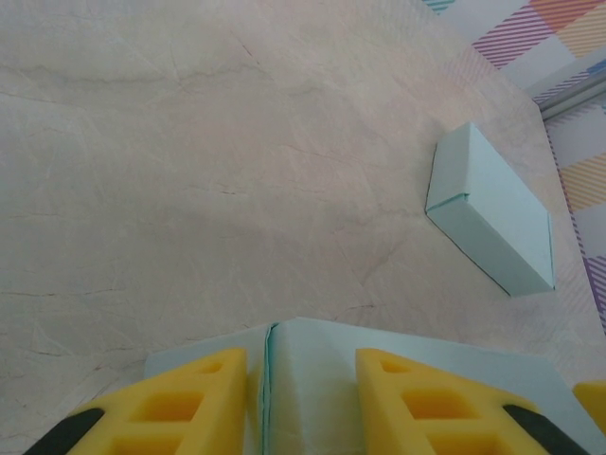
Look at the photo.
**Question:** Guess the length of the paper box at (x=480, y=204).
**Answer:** 172 millimeters

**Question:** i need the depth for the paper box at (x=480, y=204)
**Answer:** 320 millimeters

